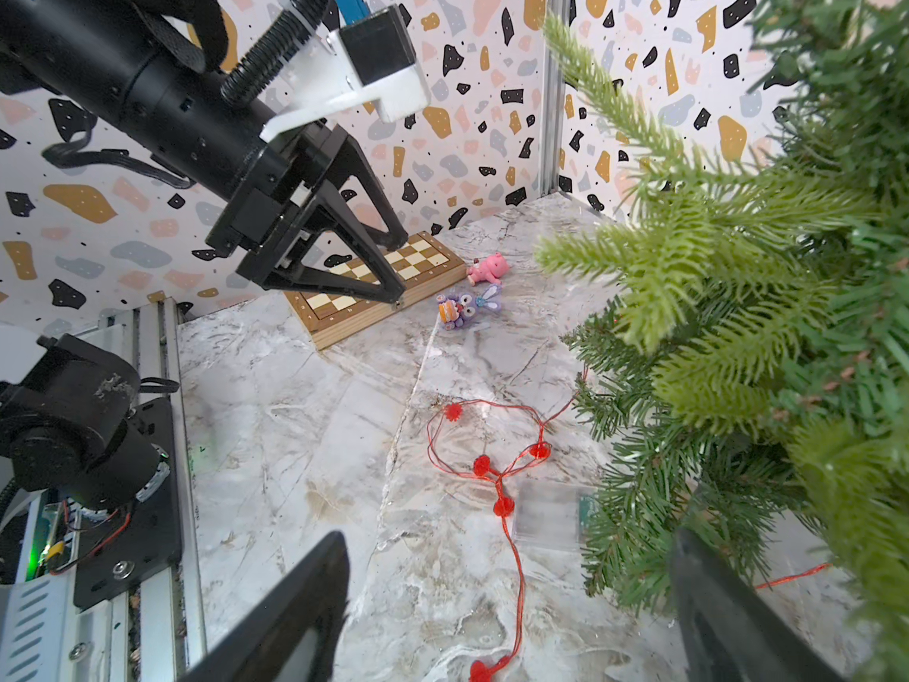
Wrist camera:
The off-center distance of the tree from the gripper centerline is 9.9cm right.
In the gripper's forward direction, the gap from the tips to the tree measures 4.4cm.
